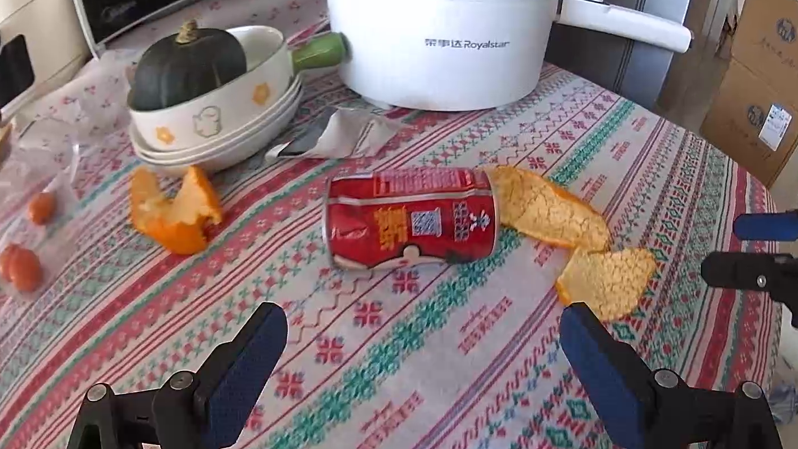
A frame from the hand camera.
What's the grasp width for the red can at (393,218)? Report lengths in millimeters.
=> 49 millimeters
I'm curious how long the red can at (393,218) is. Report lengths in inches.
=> 3.3 inches
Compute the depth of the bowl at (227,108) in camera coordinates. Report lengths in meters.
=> 0.208 meters
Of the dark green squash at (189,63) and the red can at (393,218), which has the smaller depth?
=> The red can
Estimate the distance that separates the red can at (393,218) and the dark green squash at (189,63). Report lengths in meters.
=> 0.189 meters
